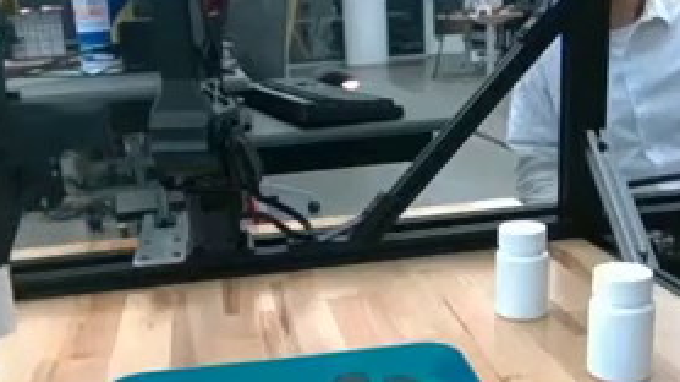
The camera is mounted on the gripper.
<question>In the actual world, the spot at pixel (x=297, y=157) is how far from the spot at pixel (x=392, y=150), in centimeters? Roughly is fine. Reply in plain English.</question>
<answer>My estimate is 13 cm.</answer>
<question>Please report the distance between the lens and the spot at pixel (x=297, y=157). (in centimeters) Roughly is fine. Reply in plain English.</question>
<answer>Roughly 112 cm from the viewpoint.</answer>
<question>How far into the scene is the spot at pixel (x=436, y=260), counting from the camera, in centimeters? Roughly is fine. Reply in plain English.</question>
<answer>Estimated at 74 cm.</answer>
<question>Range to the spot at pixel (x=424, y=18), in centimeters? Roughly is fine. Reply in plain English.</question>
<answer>It's roughly 390 cm from the lens.</answer>
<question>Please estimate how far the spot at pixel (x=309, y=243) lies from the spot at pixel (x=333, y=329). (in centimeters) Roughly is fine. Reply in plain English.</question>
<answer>Straight line: 15 cm.</answer>
